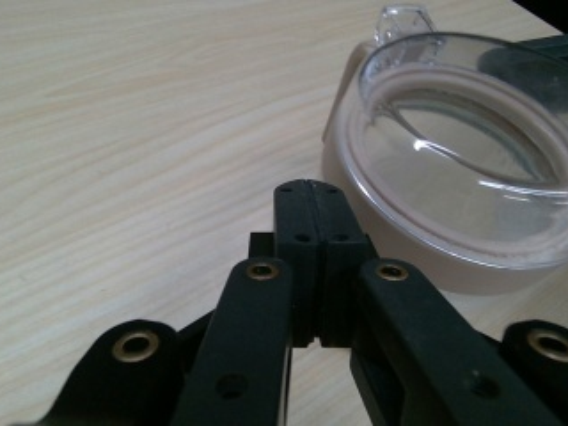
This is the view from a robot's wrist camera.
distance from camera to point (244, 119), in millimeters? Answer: Around 242 millimeters
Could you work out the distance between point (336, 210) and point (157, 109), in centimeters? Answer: Around 18.0 centimeters
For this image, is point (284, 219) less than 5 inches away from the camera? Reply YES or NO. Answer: YES
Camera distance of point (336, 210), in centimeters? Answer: Around 9.8 centimeters
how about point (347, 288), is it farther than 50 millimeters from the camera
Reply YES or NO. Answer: YES
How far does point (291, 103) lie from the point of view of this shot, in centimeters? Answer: Around 25.6 centimeters
